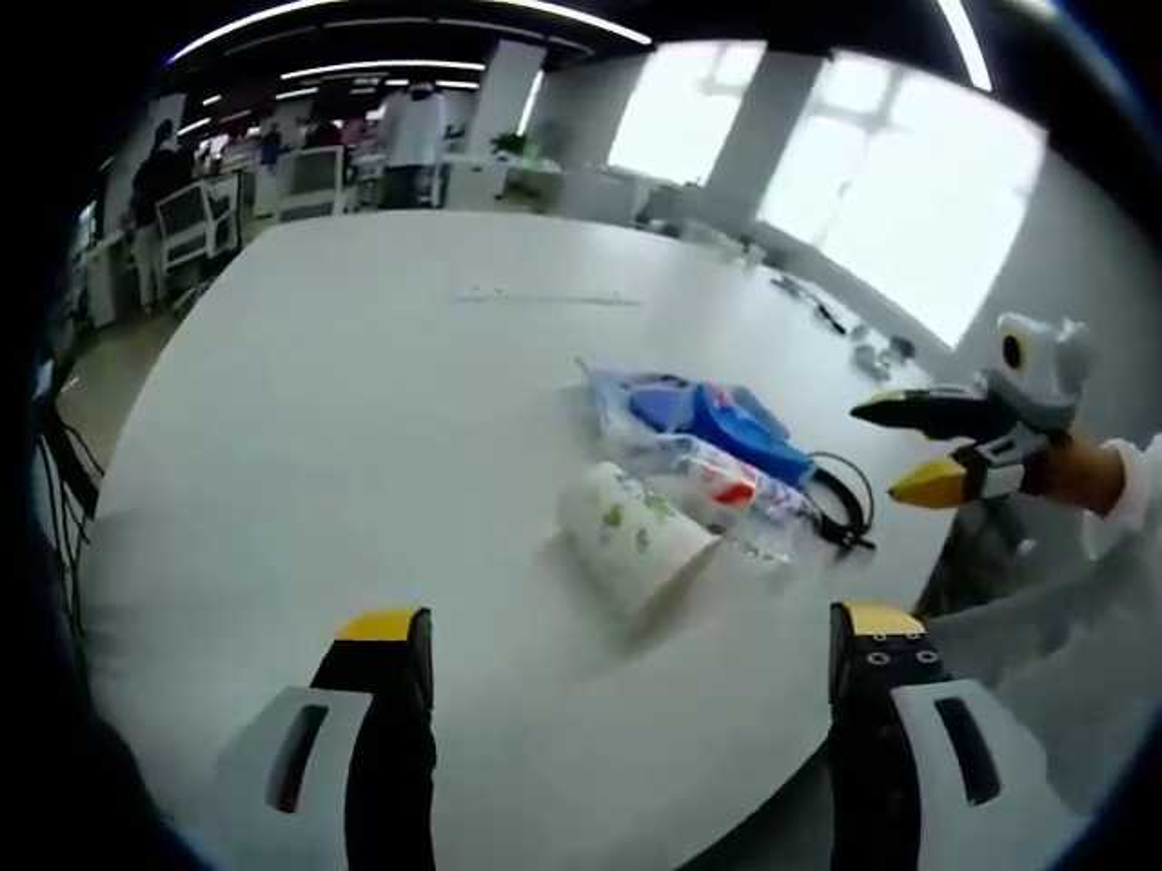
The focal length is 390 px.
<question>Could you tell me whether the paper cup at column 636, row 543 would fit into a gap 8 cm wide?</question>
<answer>yep</answer>
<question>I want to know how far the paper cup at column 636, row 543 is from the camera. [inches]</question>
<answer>7.6 in</answer>
